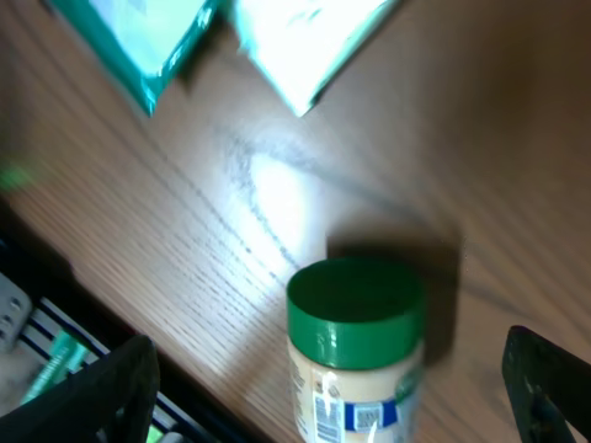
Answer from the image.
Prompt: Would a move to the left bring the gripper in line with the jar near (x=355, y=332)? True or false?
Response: False.

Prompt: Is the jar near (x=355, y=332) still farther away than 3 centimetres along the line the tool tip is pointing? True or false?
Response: True.

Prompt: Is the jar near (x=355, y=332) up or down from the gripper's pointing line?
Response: Down.

